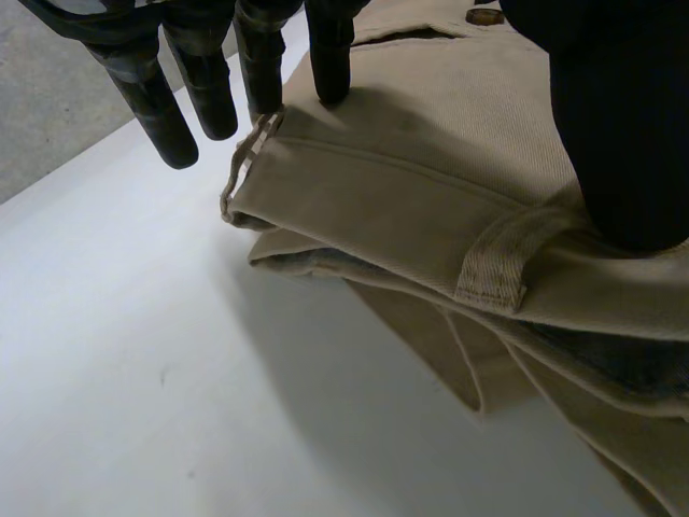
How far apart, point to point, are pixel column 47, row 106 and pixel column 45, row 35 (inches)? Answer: It's about 3.2 in.
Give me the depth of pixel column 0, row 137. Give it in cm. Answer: I'd say 51.4 cm.
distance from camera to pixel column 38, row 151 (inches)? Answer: Approximately 21.2 in.
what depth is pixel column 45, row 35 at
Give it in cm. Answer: Maybe 49.6 cm.
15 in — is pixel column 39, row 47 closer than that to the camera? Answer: no
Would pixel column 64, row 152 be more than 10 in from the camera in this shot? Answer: yes
